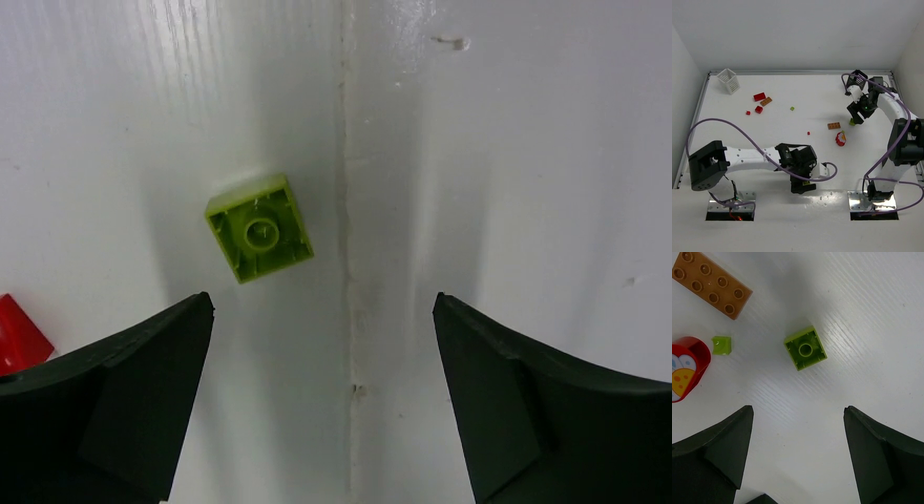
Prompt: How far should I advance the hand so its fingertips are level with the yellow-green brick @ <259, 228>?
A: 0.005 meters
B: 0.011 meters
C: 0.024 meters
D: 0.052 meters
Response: C: 0.024 meters

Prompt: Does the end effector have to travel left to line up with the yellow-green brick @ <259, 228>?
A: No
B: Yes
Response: B: Yes

